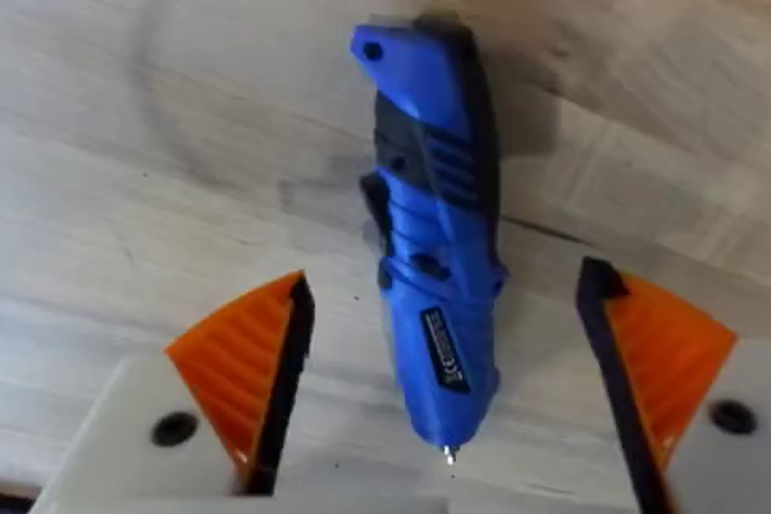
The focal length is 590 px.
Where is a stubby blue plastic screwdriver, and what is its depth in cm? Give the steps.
Position in the image: (432, 240)
Edges: (380, 243), (497, 235)
Apparent size = √((497 - 380)² + (243 - 235)²) = 117 px
Physical size ≈ 4.9 cm
Depth = focal length · physical size / apparent size = 590 · 4.9 / 117 = 24.7 cm
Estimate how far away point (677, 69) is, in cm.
25.3
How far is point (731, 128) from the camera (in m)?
0.268
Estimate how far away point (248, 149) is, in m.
0.252
